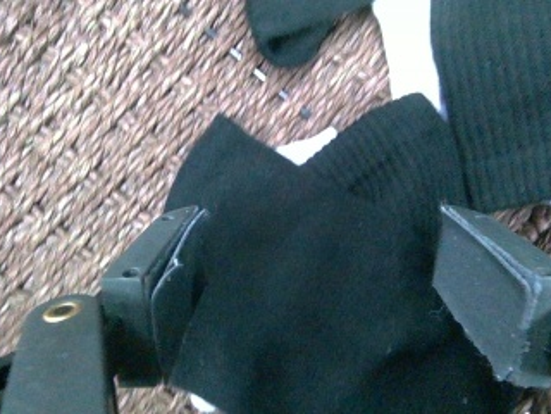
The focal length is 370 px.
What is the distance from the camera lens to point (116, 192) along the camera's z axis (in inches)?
5.75

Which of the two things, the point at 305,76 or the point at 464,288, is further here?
the point at 305,76

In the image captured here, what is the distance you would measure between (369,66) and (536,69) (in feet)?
0.186

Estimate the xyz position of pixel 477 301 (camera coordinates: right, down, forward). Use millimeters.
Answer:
(44, 21, 80)

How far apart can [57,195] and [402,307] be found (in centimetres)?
13.1

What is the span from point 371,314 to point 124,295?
0.076 metres

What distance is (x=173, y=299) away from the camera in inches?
3.03

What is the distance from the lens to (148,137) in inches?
5.73

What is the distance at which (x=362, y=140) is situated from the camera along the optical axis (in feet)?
0.424

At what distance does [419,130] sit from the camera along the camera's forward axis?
12.8 centimetres

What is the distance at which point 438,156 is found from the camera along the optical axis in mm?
127

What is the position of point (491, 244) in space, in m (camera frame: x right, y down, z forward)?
(0.045, 0.008, 0.077)

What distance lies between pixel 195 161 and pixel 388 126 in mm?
67

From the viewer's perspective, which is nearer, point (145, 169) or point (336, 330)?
point (336, 330)

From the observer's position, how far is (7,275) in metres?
0.145

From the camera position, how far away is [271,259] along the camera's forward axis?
0.374ft

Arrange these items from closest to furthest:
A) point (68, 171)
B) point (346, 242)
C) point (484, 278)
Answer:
point (484, 278) → point (346, 242) → point (68, 171)

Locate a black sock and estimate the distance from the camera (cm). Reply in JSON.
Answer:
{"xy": [324, 285], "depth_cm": 11.4}
